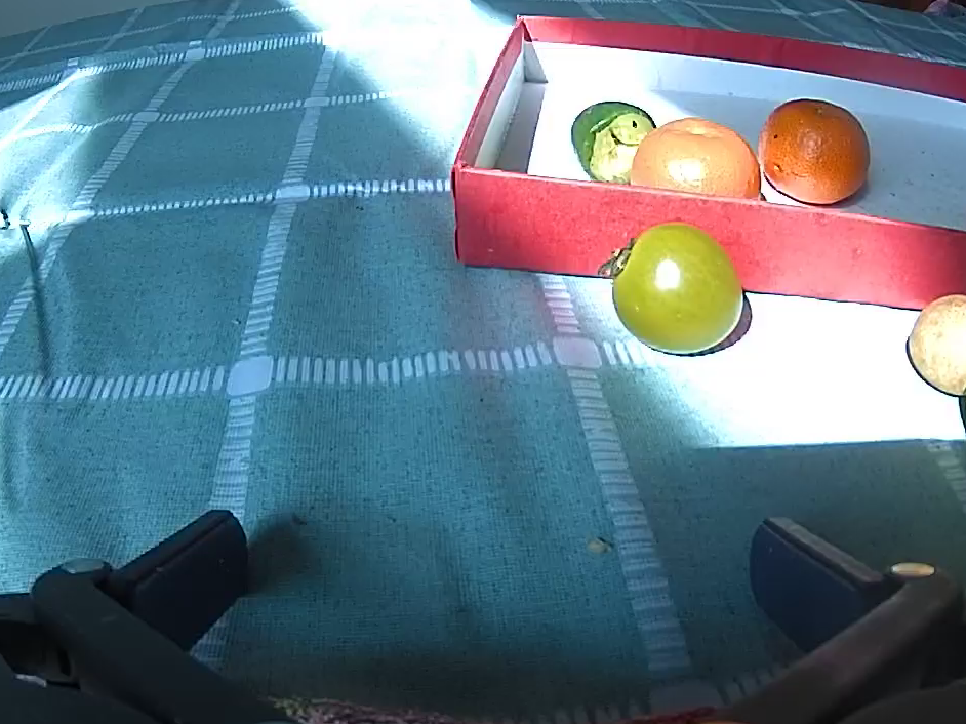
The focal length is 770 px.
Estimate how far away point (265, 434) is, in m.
0.180
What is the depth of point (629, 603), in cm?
14.5
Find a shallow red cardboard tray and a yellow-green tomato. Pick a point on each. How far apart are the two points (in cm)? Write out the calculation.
Shallow red cardboard tray: pixel (533, 223), depth ≈ 22.5 cm
Yellow-green tomato: pixel (676, 292), depth ≈ 19.1 cm
Gap across the image ≈ 4.1 cm
Depth gap = 22.5 - 19.1 = 3.4 cm
Total distance = √(gap across the image² + depth gap²) = √(4.1² + 3.4²) = 5.3 cm
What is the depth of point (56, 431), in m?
0.178
